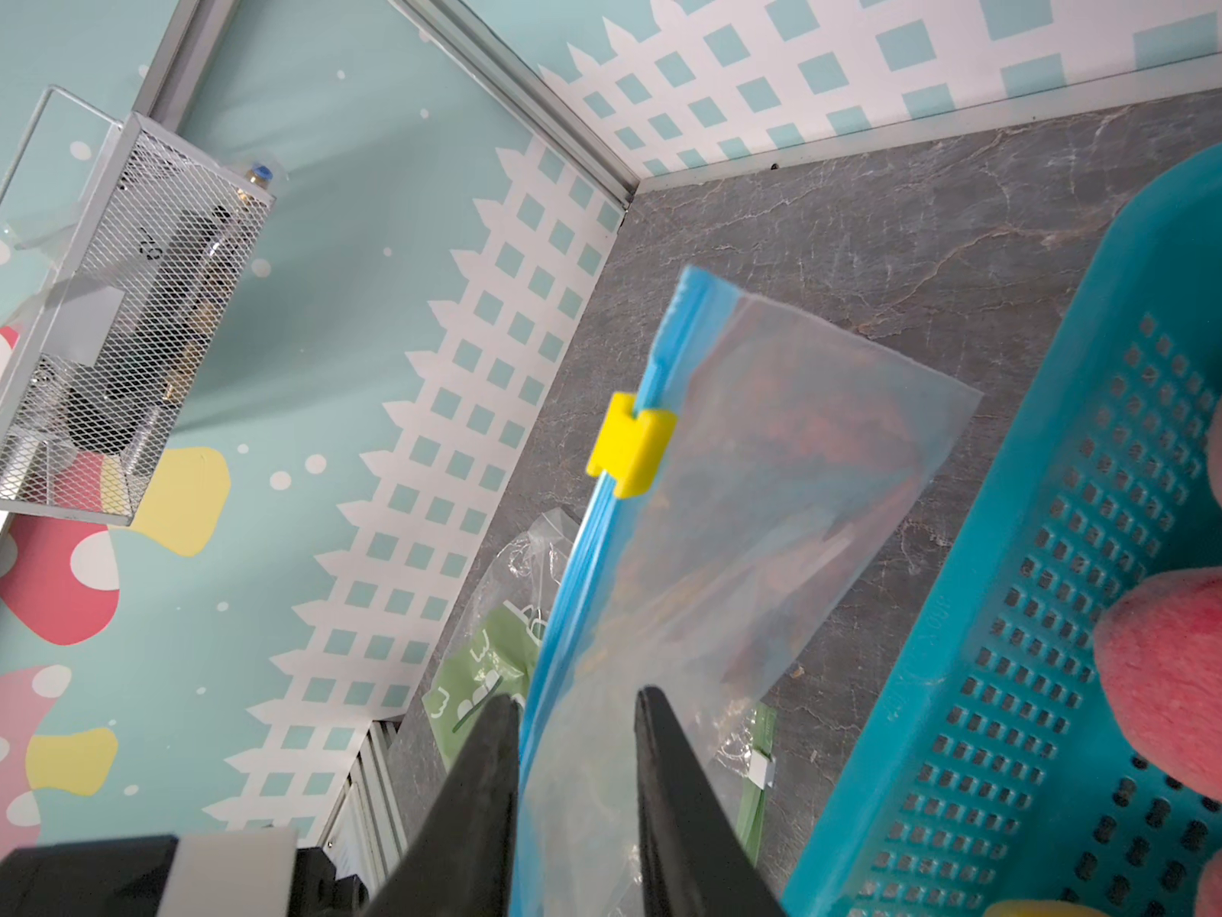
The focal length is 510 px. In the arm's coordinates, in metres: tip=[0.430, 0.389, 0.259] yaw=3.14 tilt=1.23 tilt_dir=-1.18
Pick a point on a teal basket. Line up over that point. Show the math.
Teal basket: pixel (1000, 797)
Where the gripper would land: (577, 736)
Error right in the image: about 0.017 m
Error up in the image: about -0.004 m
Image right, in the arm's axes = (cos(yaw), sin(yaw)) = (cos(3.14), sin(3.14)) = (-1.000, 0.002)
Image up, in the arm's axes = (-sin(yaw), cos(yaw)) = (-0.002, -1.000)
Move = error right * image right + error up * image up = 0.017 * (-1.000, 0.002) + (-0.004) * (-0.002, -1.000) = (-0.017, 0.004) m
Goal = tip + move = (0.430, 0.389) + (-0.017, 0.004) = (0.413, 0.393) m
Length of the move = sqrt((-0.017)^2 + 0.004^2) = 0.017 m
Lined up to begin with (within 0.02 m)? 0.017 < 0.02, so yes
